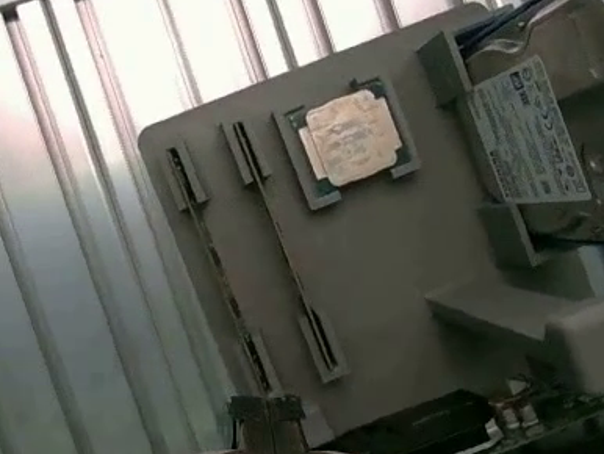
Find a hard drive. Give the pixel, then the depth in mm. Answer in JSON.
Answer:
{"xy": [567, 129], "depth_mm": 255}

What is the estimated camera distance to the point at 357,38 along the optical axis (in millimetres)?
347

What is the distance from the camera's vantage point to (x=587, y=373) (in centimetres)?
21.5

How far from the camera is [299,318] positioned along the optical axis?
0.33 meters

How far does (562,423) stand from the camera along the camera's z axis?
0.28m

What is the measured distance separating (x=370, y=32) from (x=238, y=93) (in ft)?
0.27

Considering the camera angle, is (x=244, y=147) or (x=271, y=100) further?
(x=271, y=100)

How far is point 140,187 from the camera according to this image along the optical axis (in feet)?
1.09

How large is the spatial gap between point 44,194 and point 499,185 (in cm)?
24.1

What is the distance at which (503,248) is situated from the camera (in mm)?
341

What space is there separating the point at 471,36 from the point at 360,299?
14.6cm

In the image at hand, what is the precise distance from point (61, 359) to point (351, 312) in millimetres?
160

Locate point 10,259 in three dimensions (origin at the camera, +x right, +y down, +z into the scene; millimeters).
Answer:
(-159, 18, 321)

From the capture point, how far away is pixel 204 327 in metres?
0.34

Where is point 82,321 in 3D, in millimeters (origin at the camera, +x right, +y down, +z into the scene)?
(-120, 52, 326)

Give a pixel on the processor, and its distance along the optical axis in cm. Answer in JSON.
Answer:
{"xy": [351, 138], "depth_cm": 32.7}

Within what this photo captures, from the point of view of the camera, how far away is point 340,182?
327 millimetres

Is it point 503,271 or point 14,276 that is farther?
point 503,271

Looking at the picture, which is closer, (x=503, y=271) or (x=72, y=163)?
(x=72, y=163)
